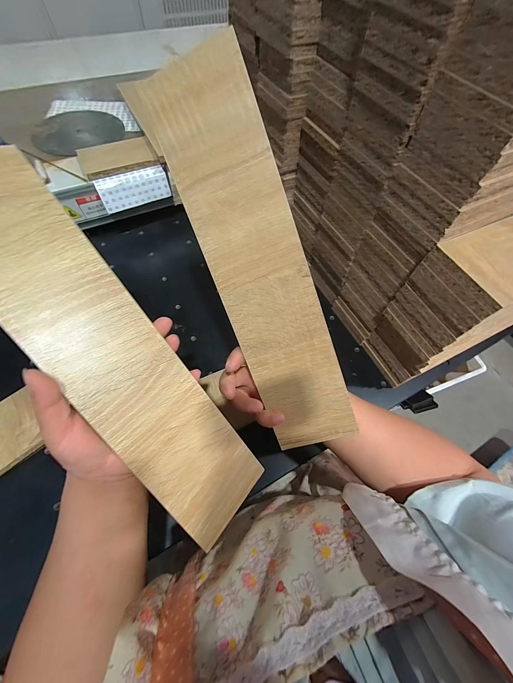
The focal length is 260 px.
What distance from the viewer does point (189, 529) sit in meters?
0.235

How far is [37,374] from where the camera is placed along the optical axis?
191 millimetres

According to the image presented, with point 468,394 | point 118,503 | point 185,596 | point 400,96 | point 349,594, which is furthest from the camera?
point 468,394

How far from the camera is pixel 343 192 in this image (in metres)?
0.376

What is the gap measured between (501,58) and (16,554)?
69.7cm

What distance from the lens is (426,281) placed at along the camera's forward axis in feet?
1.029

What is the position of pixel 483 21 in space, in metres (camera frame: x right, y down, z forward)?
(0.173, -0.244, 0.201)

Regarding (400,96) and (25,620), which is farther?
(400,96)

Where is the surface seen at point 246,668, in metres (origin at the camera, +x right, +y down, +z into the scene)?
(-0.006, 0.194, 0.157)

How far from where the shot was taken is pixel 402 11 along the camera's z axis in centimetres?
23.0

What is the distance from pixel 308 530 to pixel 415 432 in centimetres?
16.9

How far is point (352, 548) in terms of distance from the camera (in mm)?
195

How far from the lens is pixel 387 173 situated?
1.007ft

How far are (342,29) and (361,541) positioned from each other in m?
0.505

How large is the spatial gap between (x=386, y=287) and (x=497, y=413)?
1546 millimetres

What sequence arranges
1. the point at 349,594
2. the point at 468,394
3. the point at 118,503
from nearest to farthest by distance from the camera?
the point at 349,594 < the point at 118,503 < the point at 468,394

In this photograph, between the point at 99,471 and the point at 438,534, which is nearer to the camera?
the point at 438,534

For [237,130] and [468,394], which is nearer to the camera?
[237,130]

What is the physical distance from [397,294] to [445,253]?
0.084 meters

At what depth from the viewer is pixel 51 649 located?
0.202m

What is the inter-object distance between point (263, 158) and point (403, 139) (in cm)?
16.7

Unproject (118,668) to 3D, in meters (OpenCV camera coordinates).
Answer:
(-0.079, 0.188, 0.151)

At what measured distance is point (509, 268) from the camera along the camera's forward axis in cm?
27.7
